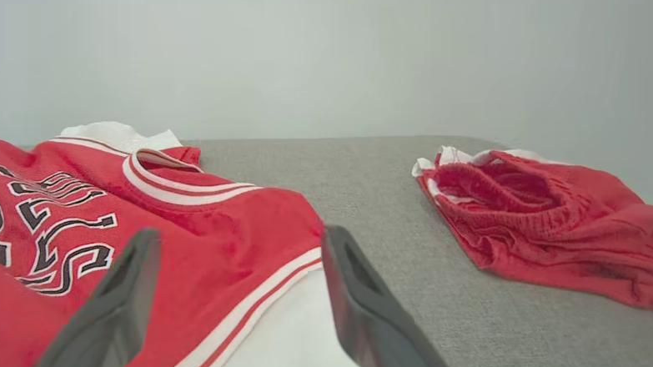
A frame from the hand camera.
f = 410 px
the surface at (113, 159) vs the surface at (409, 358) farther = the surface at (113, 159)
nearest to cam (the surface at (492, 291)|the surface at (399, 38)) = the surface at (492, 291)
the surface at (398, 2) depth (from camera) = 62.0 cm
